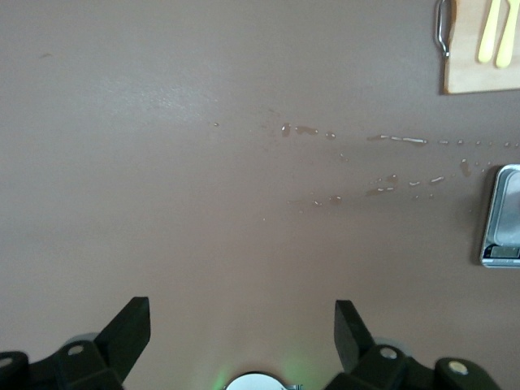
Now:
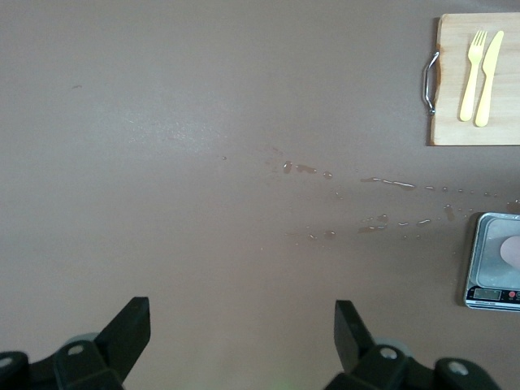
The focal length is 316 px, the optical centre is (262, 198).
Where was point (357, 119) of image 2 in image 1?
[361, 70]
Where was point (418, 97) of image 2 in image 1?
[430, 39]
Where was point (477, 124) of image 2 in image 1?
[498, 65]
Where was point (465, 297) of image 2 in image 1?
[482, 256]
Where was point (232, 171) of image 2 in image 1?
[226, 138]
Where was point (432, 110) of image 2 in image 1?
[446, 52]
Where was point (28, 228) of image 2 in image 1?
[18, 214]
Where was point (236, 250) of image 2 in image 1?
[237, 222]
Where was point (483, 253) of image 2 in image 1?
[502, 209]
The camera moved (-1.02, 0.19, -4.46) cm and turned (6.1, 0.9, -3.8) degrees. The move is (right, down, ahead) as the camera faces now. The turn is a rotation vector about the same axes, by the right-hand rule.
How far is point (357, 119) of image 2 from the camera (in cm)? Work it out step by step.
Match in image 1: (361, 70)
Lens distortion: small
Corrected for the turn = (361, 70) rotated by (-6.1, -0.9, 3.8) degrees = (359, 114)
Disparity in y = 114 - 119 = -5 px, too small to triangulate
Estimated depth ≈ 61.5 cm
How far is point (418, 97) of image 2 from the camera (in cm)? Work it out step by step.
Match in image 1: (430, 39)
Lens distortion: small
Corrected for the turn = (430, 39) rotated by (-6.1, -0.9, 3.8) degrees = (425, 91)
Disparity in x = 425 - 418 = 7 px, too small to triangulate
Estimated depth ≈ 60.7 cm
